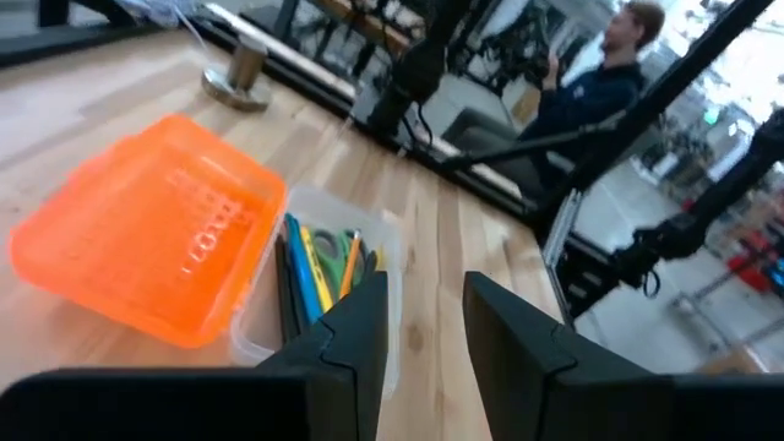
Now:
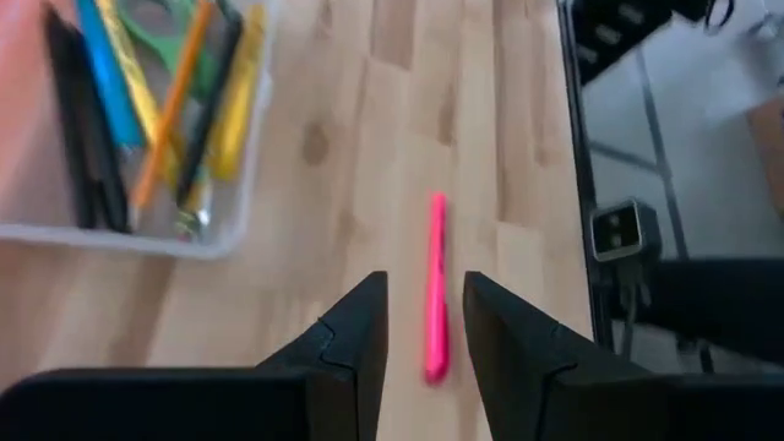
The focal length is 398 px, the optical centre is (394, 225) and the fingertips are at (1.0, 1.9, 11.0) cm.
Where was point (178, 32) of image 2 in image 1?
[340, 257]
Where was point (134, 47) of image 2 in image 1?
[319, 263]
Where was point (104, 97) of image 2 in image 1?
[304, 289]
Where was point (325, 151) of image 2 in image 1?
[421, 343]
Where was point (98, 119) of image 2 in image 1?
[300, 301]
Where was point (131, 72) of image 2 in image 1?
[318, 277]
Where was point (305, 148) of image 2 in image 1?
[409, 340]
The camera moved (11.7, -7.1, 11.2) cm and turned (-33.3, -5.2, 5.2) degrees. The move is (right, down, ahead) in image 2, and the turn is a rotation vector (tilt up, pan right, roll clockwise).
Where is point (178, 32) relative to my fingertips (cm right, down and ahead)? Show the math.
Same point in image 1: (340, 257)
Lens distortion: small
Corrected for the turn = (340, 257) rotated by (33.3, 5.2, -5.2) degrees = (365, 12)
Shift in x = 365 - 178 = 187 px
Pixels from centre = 365 - 394 = -29 px
Depth = (focal length * move right - pixels from centre * move ahead) / shift = (398 * 11.7 - (-29) * 11.2) / 187 = (4656.6 - (-324.8)) / 187 = 4981.4 / 187 = 26.6 cm
Right of the camera ≈ -14.6 cm
Down from the camera ≈ -13.1 cm
From the fingertips = (right, down, depth) - fingertips = (-14.6, -13.1, 26.6) - (1.0, 1.9, 11.0) = (-15.6, -15.0, 15.6) cm
Between the fingers? no
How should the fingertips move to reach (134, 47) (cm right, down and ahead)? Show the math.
Same point in image 1: (319, 263)
Lens distortion: small
Corrected for the turn = (319, 263) rotated by (33.3, 5.2, -5.2) degrees = (343, 22)
Shift in x = 343 - 134 = 209 px
Pixels from centre = 343 - 394 = -51 px
Depth = (focal length * move right - pixels from centre * move ahead) / shift = (398 * 11.7 - (-51) * 11.2) / 209 = (4656.6 - (-571.2)) / 209 = 5227.8 / 209 = 25.0 cm
Right of the camera ≈ -16.6 cm
Down from the camera ≈ -11.4 cm
From the fingertips = (right, down, depth) - fingertips = (-16.6, -11.4, 25.0) - (1.0, 1.9, 11.0) = (-17.6, -13.3, 14.0) cm
Between the fingers? no
